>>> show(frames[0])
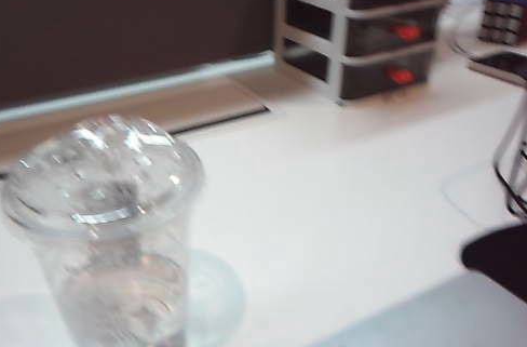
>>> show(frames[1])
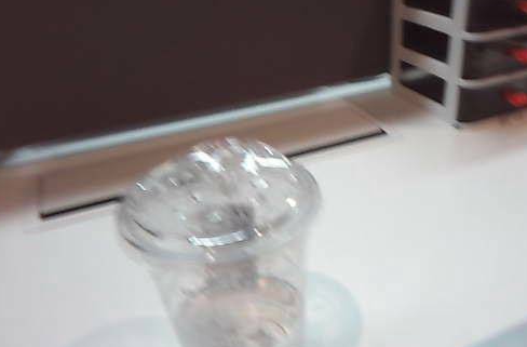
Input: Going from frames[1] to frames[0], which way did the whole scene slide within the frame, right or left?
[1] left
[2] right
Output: 1
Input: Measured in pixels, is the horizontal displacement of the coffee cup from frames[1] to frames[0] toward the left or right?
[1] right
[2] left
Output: 2
